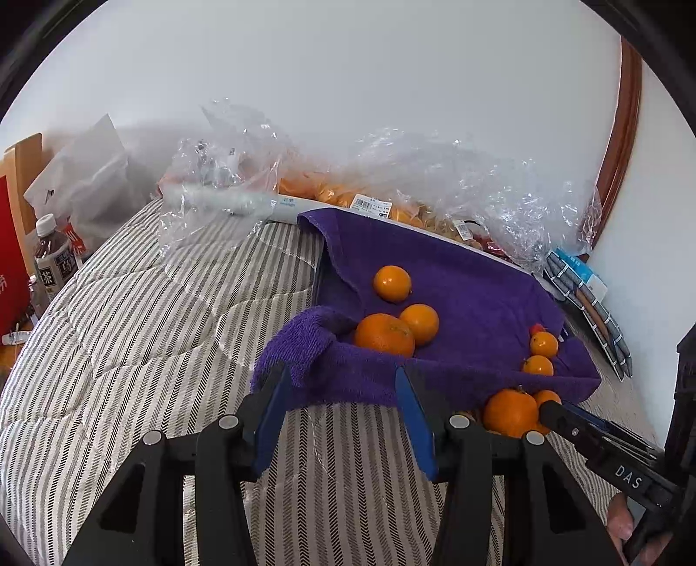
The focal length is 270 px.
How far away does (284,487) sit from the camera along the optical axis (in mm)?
110

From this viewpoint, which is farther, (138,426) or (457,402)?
(457,402)

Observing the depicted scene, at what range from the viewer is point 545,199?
33.1cm

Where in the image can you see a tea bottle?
(52, 257)

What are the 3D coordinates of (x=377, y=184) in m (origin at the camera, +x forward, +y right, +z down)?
(0.399, 0.053, -0.189)

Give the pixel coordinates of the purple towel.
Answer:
[470, 283]

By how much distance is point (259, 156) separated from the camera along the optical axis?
23.8 cm

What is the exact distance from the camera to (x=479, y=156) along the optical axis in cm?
39.7

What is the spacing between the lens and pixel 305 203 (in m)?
0.31

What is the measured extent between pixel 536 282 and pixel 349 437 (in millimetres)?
366

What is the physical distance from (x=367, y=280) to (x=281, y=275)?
8.2 cm

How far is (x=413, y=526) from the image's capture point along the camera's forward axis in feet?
0.34

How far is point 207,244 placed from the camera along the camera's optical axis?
0.810 feet

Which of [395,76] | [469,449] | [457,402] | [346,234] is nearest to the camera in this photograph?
[469,449]

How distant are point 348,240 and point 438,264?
0.12m

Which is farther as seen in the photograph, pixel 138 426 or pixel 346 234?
pixel 346 234

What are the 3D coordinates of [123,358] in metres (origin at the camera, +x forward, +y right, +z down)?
(0.130, -0.147, 0.037)

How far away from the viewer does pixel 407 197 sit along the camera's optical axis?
0.39m

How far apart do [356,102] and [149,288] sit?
402 millimetres
